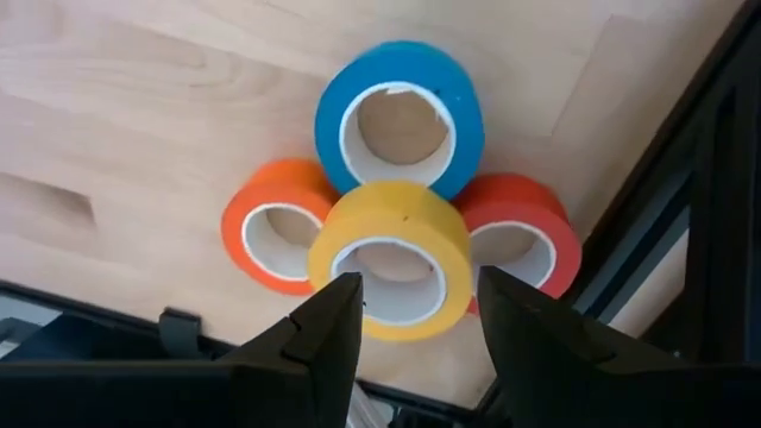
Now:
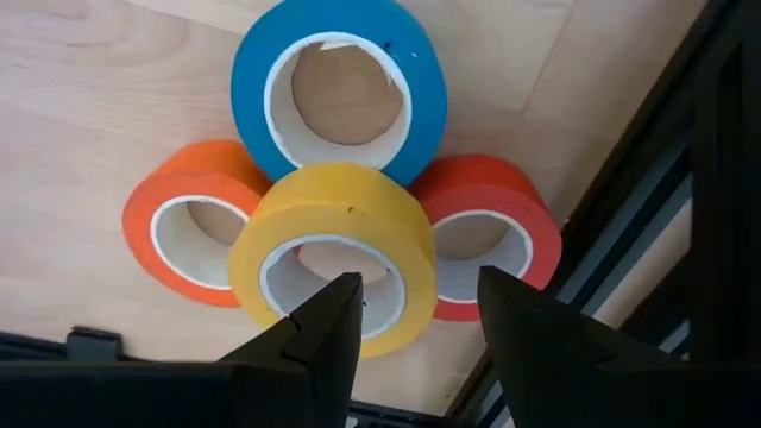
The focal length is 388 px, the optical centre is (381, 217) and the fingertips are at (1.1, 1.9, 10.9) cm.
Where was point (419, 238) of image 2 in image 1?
[458, 243]
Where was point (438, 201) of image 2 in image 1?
[476, 212]
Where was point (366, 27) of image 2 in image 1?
[423, 78]
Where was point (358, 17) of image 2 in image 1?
[418, 69]
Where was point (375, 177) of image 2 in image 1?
[423, 193]
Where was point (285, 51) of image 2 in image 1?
[359, 95]
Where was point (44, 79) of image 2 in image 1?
[168, 110]
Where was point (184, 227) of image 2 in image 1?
[265, 229]
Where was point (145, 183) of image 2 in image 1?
[241, 192]
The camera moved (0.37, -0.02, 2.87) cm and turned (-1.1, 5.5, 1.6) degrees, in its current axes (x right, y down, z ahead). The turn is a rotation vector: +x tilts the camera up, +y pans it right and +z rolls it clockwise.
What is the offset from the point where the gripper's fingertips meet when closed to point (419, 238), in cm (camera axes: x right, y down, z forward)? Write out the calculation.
Same point in image 1: (458, 243)
Lens distortion: small
With the camera's turn undone = (458, 243) rotated by (1.1, -5.5, -1.6) degrees = (420, 234)
Parallax in y = 234 − 238 = -4 px, too small to triangulate
Estimated depth ≈ 10.5 cm
Right of the camera = (x − centre x) × depth ÷ focal length = (419 − 381) × 10.5 ÷ 388 = 1.0 cm
Down from the camera = (y − centre y) × depth ÷ focal length = (238 − 217) × 10.5 ÷ 388 = 0.6 cm
Offset = (right, down, depth) − fingertips = (1.0, 0.6, 10.5) − (1.1, 1.9, 10.9) = (-0.1, -1.3, -0.4) cm
Would closing now pinch that exact spot? maybe
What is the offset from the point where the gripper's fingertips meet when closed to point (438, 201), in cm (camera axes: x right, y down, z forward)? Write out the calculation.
Same point in image 1: (476, 212)
Lens distortion: small
With the camera's turn undone = (476, 212) rotated by (1.1, -5.5, -1.6) degrees = (437, 203)
Parallax in y = 203 − 201 = 2 px, too small to triangulate
Estimated depth ≈ 12.2 cm
Right of the camera = (x − centre x) × depth ÷ focal length = (438 − 381) × 12.2 ÷ 388 = 1.8 cm
Down from the camera = (y − centre y) × depth ÷ focal length = (201 − 217) × 12.2 ÷ 388 = -0.5 cm
Offset = (right, down, depth) − fingertips = (1.8, -0.5, 12.2) − (1.1, 1.9, 10.9) = (0.7, -2.4, 1.3) cm
Would closing now pinch that exact spot? no
